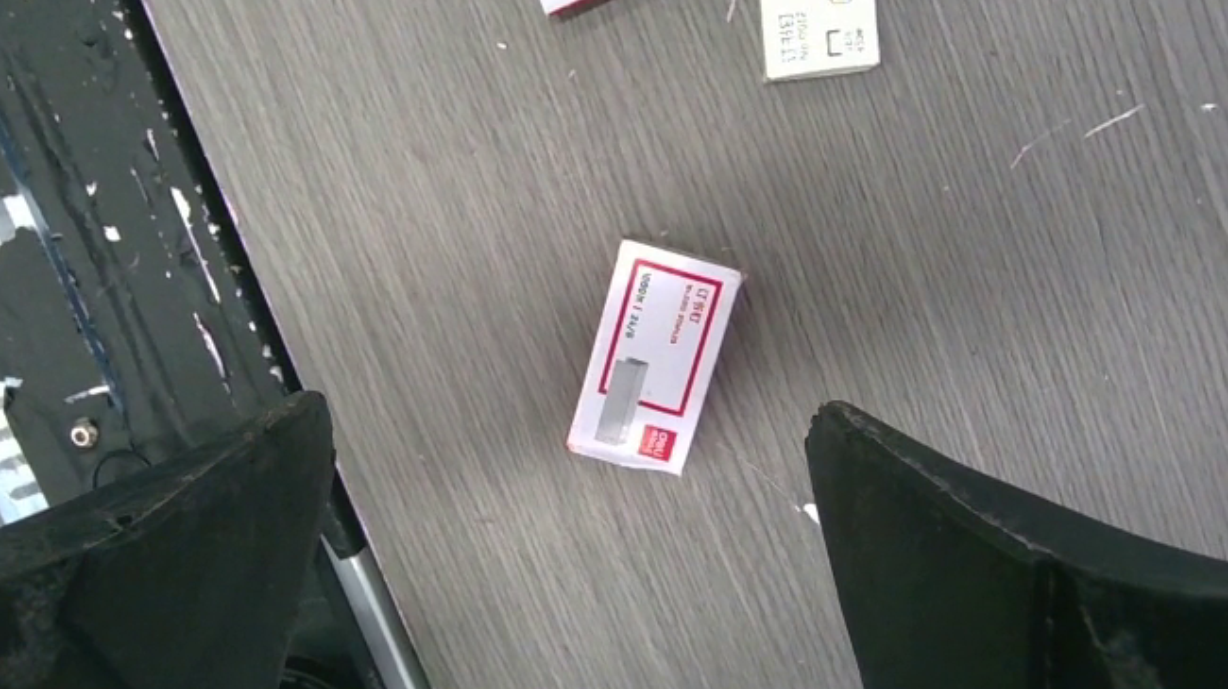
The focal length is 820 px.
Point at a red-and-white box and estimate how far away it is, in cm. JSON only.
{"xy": [673, 291], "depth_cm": 24.1}
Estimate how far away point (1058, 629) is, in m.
0.073
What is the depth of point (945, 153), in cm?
23.9
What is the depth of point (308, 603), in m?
0.286
